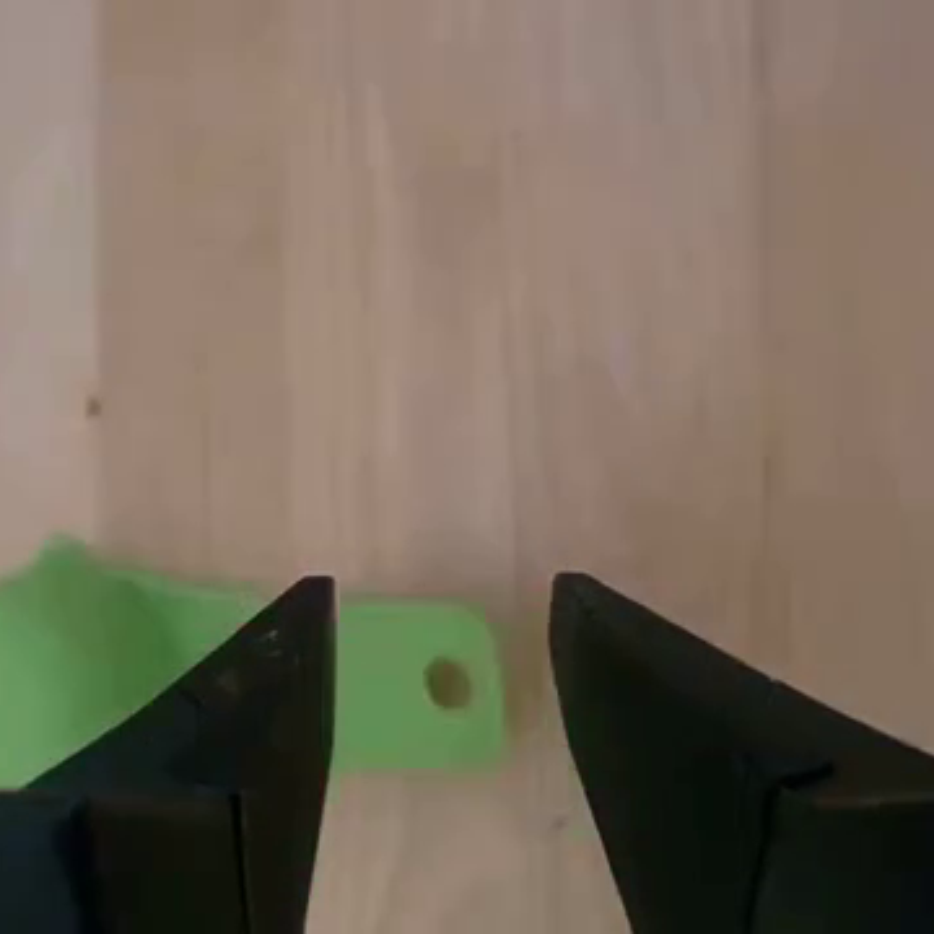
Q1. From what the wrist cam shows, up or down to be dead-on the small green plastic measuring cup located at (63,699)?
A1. down

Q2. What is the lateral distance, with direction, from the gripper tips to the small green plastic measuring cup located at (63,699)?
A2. left 7.4 cm

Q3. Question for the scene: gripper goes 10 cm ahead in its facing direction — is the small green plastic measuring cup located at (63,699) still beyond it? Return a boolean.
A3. false

